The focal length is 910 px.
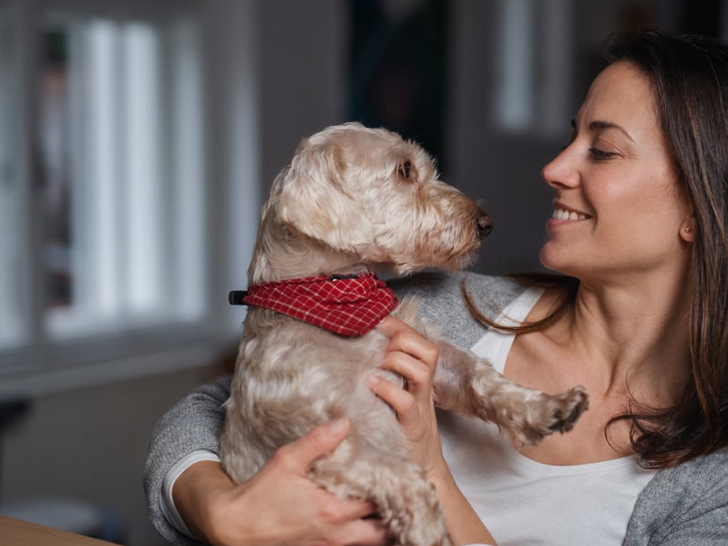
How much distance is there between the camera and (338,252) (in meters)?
1.47

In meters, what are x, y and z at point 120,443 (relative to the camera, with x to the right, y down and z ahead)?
(-1.05, 0.73, 3.96)

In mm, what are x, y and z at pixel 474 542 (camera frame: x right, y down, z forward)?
(160, 391, 1314)

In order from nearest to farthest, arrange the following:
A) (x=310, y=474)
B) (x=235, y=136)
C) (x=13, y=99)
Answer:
(x=310, y=474), (x=13, y=99), (x=235, y=136)

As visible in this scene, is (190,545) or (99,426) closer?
(190,545)

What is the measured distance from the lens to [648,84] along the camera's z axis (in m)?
1.43

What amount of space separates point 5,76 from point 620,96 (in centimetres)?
297

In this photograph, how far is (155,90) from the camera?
4.34 m

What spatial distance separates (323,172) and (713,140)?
0.61 m

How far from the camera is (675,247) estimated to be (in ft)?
4.88

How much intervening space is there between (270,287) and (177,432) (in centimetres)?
29

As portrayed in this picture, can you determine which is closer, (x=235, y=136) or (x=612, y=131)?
(x=612, y=131)

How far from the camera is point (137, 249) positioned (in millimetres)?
4435

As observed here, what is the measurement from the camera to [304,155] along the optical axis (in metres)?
1.49

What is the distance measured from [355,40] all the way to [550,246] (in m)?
3.79

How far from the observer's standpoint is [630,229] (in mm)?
1430

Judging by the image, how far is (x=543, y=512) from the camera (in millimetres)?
1431

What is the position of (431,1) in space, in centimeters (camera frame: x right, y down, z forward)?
(43, -171, 575)

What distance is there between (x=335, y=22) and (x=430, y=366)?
149 inches

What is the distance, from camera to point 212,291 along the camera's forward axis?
4527mm

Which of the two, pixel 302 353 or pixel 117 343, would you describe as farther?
pixel 117 343

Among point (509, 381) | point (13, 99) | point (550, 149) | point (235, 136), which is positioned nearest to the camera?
point (509, 381)

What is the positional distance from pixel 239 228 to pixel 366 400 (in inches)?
129
